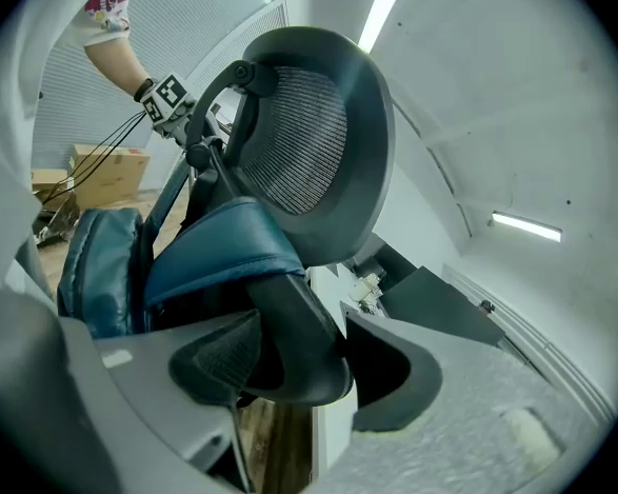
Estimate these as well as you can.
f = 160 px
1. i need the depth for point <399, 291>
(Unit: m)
About 0.75 meters.
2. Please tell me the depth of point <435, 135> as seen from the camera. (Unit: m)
Around 1.84 meters.
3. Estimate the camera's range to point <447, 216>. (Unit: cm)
268 centimeters from the camera.
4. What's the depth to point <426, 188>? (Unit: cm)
It's roughly 248 centimeters from the lens.
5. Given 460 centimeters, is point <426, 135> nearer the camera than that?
Yes.
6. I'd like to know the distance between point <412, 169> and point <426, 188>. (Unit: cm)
Estimated: 48 centimeters.
